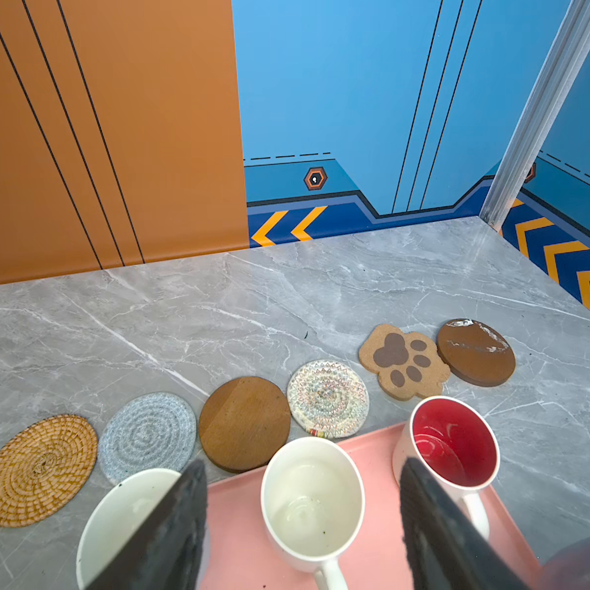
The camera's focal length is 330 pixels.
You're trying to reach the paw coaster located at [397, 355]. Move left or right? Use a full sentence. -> From the hand's current position, the paw coaster located at [397, 355] is to the right.
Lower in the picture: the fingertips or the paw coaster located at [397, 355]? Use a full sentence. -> In the picture, the fingertips appear lower than the paw coaster located at [397, 355].
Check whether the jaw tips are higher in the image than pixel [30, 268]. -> No.
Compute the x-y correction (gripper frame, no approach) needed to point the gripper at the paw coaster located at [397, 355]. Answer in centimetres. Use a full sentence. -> To line the gripper up with the paw coaster located at [397, 355] in its own frame, it should move 13.8cm right and 20.8cm down.
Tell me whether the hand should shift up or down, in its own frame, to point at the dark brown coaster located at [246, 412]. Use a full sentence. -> In the gripper frame, the vertical direction toward the dark brown coaster located at [246, 412] is down.
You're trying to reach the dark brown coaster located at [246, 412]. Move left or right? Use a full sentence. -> From the hand's current position, the dark brown coaster located at [246, 412] is to the left.
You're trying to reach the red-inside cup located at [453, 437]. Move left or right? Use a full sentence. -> From the hand's current position, the red-inside cup located at [453, 437] is to the right.
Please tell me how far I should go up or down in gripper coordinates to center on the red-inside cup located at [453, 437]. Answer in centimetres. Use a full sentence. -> For the arm to point straight at the red-inside cup located at [453, 437], its up/down shift in gripper coordinates is 21.4cm down.
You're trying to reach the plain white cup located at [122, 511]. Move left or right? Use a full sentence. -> From the hand's current position, the plain white cup located at [122, 511] is to the left.
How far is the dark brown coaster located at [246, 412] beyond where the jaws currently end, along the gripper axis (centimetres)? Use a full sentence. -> The axial distance from the jaws to the dark brown coaster located at [246, 412] is 23.7cm.
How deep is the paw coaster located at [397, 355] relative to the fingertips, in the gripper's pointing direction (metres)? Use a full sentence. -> Only counting the approach direction, the paw coaster located at [397, 355] is forward of the fingertip plane by 0.327m.
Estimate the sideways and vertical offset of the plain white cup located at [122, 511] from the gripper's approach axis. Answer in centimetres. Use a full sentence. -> The sideways and vertical offset from the gripper's axis to the plain white cup located at [122, 511] is 14.2cm left and 17.4cm down.
